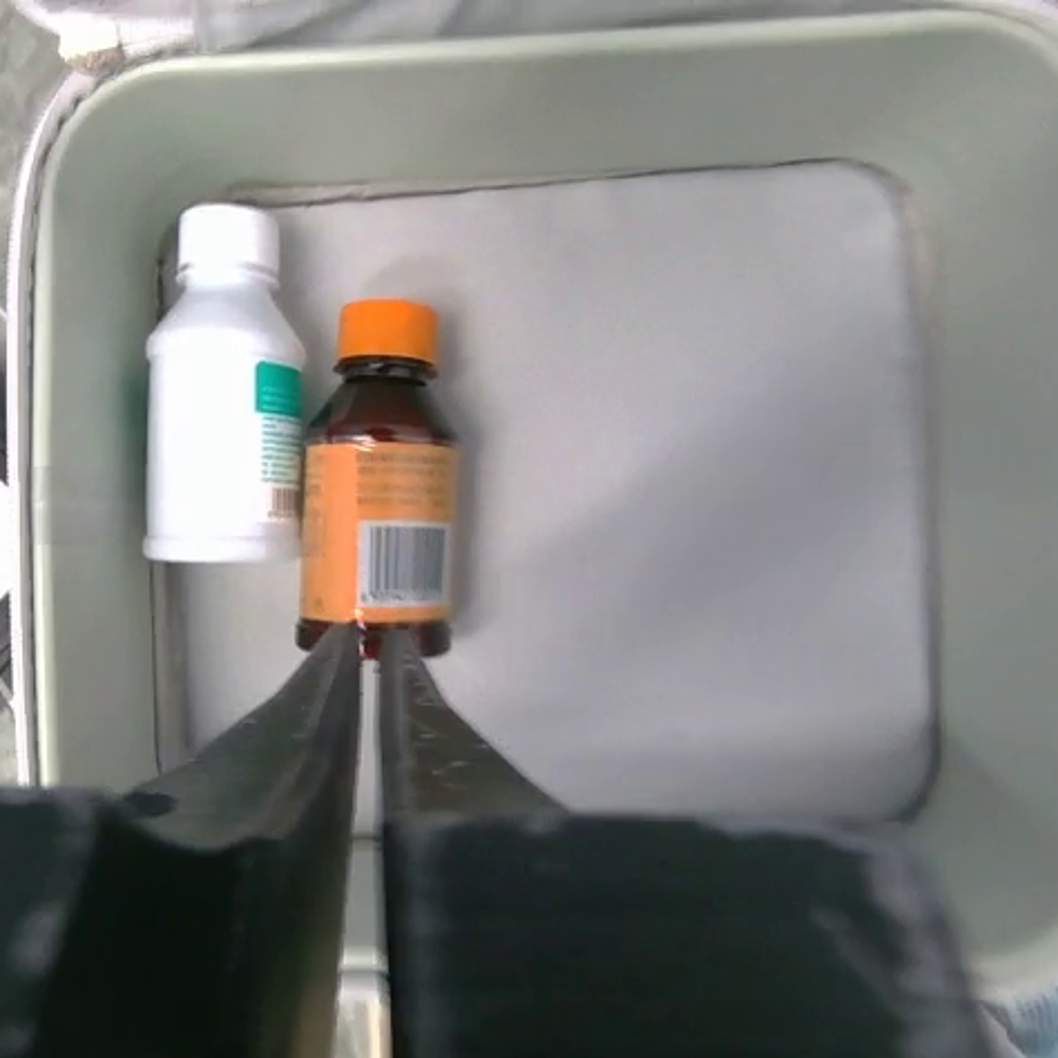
Distance (the amber bottle near <380, 445>, the white bottle near <226, 356>) (centimeters): 5.0
the white bottle near <226, 356> grasp width (centimeters): 4.1
the white bottle near <226, 356> maximum length (centimeters): 10.1
camera range to the white bottle near <226, 356> (centimeters): 23.9
